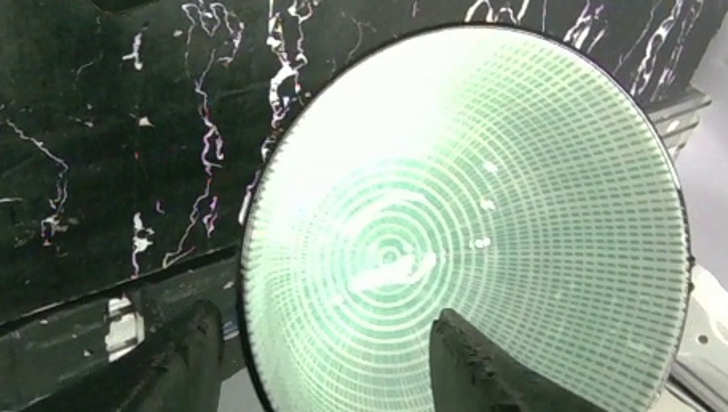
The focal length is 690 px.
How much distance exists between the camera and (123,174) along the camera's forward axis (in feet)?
1.029

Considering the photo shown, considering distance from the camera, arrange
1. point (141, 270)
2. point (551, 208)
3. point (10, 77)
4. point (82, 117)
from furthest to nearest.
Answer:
1. point (141, 270)
2. point (82, 117)
3. point (10, 77)
4. point (551, 208)

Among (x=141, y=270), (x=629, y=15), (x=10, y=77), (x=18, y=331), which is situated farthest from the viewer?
(x=629, y=15)

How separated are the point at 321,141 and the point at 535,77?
54 millimetres

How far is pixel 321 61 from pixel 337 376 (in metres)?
0.214

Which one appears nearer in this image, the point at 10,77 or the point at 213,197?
the point at 10,77

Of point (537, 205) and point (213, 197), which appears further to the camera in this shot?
point (213, 197)

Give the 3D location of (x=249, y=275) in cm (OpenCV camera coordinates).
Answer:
(-2.4, 1.5, 14.6)

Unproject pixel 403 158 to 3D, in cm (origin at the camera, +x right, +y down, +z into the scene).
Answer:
(1.0, -1.2, 18.5)

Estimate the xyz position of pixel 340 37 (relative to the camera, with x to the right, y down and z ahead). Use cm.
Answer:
(-1.2, -8.5, 35.2)

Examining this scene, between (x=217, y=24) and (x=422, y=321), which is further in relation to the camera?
(x=217, y=24)

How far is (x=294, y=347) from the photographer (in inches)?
6.70

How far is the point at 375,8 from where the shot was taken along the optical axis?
0.357m

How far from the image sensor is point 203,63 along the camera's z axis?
305 millimetres

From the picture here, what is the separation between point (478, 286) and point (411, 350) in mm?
27

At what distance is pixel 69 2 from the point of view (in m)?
0.249

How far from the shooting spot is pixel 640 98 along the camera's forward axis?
66.4cm

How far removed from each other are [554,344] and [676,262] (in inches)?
1.54

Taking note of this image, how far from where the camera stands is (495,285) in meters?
0.199

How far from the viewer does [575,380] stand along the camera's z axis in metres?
0.186

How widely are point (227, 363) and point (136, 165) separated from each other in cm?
19.6

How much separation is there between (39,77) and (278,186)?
0.162 m

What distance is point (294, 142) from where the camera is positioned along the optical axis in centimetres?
14.2
